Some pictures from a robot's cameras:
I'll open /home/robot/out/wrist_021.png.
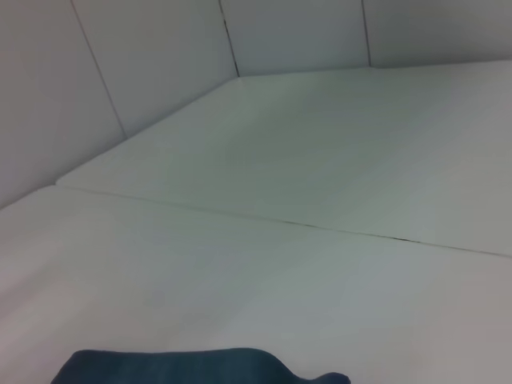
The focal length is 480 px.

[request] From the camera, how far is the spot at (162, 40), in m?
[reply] 1.129m
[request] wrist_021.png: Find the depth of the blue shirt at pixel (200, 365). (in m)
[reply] 0.406m
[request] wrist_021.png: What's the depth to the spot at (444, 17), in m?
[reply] 0.943m
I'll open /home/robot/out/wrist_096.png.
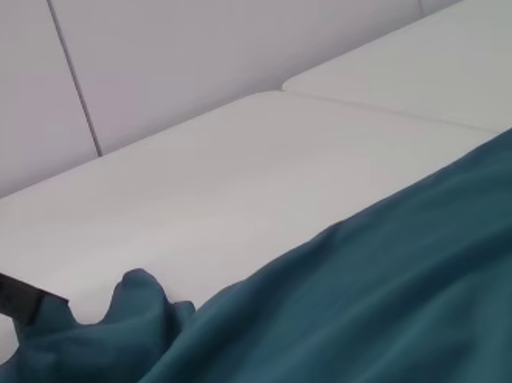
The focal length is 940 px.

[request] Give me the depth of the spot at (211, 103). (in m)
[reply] 0.916m
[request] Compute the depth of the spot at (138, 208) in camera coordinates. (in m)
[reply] 0.709m
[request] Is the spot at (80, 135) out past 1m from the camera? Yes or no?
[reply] no
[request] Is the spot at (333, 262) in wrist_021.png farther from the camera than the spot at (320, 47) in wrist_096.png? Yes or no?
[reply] no
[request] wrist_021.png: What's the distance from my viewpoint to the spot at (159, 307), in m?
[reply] 0.495m
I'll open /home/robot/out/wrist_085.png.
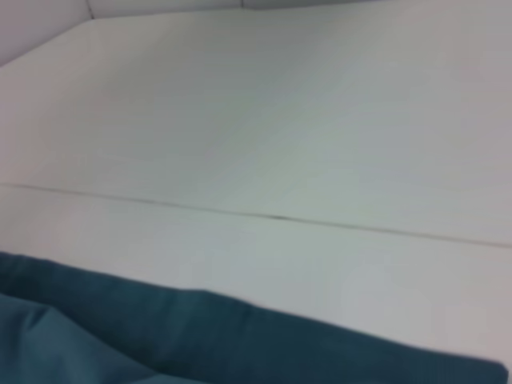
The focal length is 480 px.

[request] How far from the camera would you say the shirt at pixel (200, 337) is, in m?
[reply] 0.305m
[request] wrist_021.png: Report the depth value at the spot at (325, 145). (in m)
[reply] 0.762m
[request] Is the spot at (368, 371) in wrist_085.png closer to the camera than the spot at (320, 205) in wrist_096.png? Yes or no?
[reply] yes
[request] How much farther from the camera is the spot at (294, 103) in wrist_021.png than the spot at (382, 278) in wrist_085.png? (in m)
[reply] 0.681m
